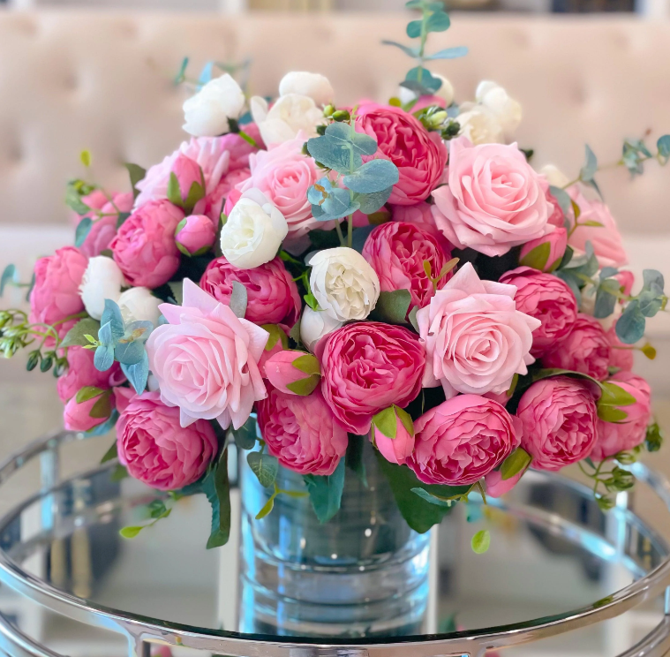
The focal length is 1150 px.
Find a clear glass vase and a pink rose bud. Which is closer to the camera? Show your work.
Clear glass vase: at (331, 562), depth ≈ 98.4 cm
Pink rose bud: at (394, 434), depth ≈ 79.8 cm
Compare the depths: 79.8 < 98.4
Answer: pink rose bud
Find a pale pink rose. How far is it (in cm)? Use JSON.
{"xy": [207, 359], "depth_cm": 80.5}
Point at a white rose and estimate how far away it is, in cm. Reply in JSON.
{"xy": [252, 231], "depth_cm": 82.8}
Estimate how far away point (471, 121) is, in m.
0.975
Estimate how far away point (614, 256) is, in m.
0.965
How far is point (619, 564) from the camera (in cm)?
111.6
